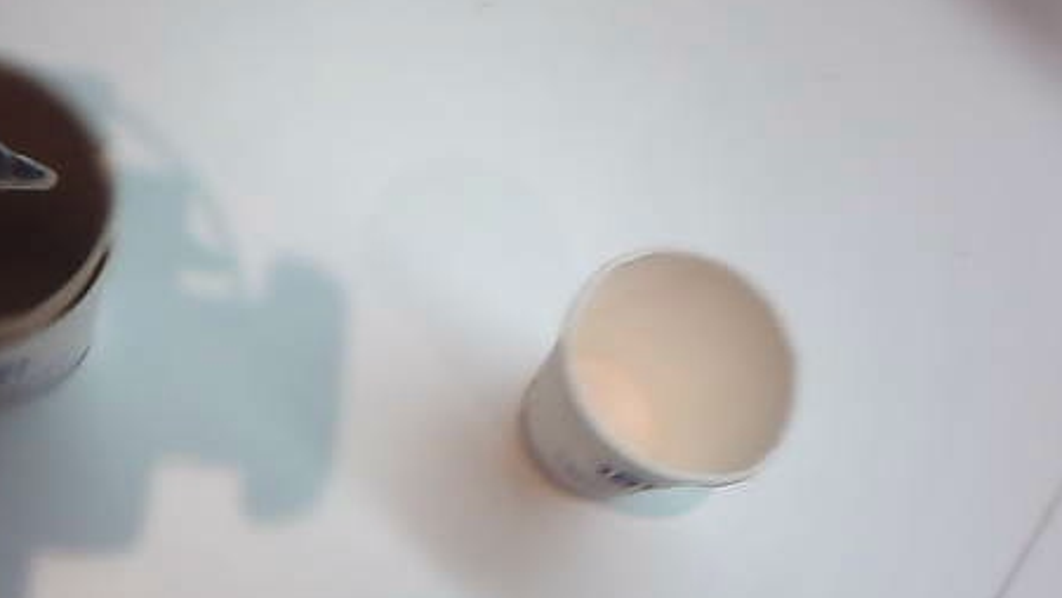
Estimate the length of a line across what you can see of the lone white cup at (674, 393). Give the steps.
Real span: about 7.2 cm
Opposite edges: (559, 331), (775, 448)
Span in the image = sqrt((775 - 559)^2 + (448 - 331)^2) = 246 px
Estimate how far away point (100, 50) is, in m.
0.40
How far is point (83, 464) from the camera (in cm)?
34.9
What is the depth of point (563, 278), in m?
0.41
